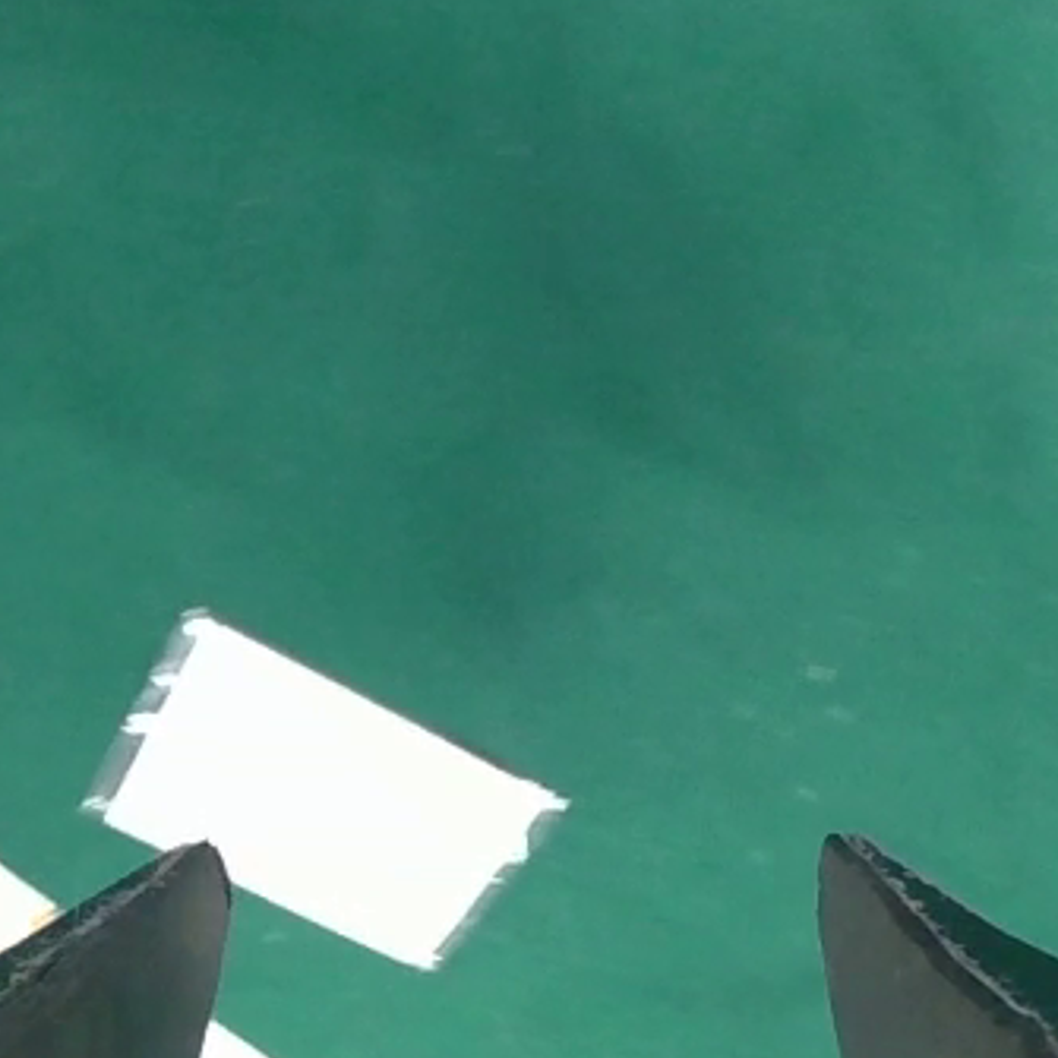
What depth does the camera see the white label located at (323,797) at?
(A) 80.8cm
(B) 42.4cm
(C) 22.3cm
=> (C) 22.3cm
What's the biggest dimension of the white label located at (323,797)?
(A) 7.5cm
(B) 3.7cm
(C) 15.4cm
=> (A) 7.5cm
